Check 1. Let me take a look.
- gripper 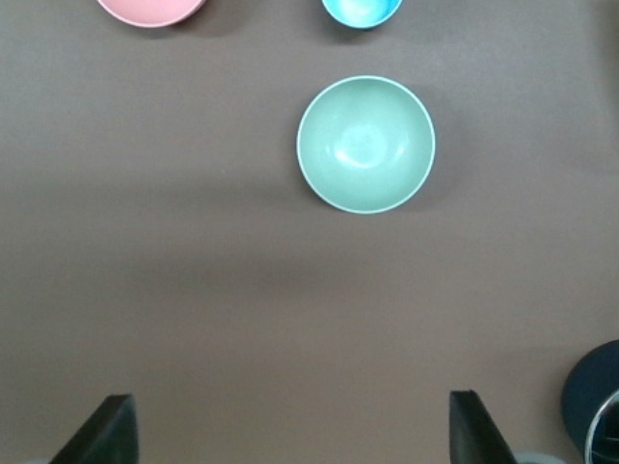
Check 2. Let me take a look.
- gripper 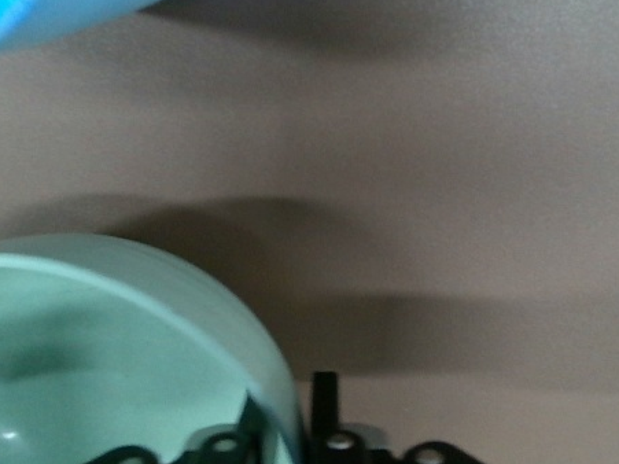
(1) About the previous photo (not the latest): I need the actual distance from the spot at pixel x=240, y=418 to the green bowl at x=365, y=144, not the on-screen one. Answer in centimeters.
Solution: 36.1
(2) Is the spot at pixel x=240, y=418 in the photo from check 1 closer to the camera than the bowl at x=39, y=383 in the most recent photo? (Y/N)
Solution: N
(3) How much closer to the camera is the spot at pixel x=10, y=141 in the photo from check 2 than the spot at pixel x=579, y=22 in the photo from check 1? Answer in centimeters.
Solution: 34.4
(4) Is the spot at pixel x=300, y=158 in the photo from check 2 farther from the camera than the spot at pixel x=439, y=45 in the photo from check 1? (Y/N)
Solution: N
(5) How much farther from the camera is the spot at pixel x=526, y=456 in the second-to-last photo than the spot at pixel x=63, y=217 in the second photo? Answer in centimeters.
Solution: 44.2
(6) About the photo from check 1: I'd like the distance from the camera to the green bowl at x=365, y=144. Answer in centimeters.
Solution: 55.8
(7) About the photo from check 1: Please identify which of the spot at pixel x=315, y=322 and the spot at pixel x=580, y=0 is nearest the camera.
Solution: spot at pixel x=580, y=0
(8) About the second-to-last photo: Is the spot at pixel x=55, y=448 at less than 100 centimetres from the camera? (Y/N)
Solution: Y
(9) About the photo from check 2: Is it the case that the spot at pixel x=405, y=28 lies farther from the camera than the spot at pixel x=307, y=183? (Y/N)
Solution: N
